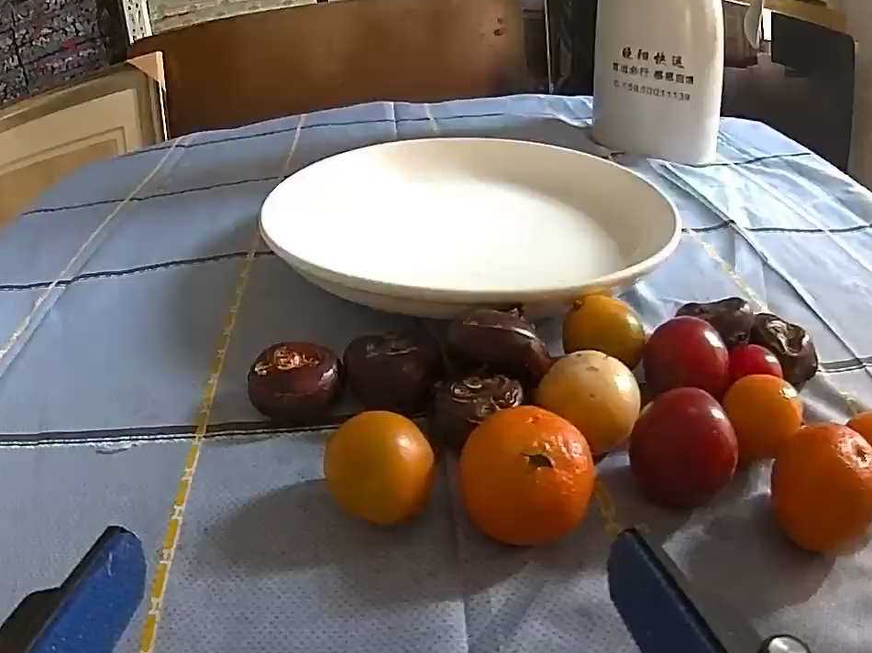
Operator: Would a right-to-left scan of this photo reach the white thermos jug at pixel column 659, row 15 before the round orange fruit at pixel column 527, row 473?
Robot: yes
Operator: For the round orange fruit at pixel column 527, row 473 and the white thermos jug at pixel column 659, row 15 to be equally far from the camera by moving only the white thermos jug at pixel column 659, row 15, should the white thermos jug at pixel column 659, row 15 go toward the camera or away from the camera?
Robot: toward the camera
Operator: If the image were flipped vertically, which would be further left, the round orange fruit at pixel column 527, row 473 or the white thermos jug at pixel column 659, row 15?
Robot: the round orange fruit
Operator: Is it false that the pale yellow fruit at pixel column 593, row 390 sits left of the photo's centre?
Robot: yes
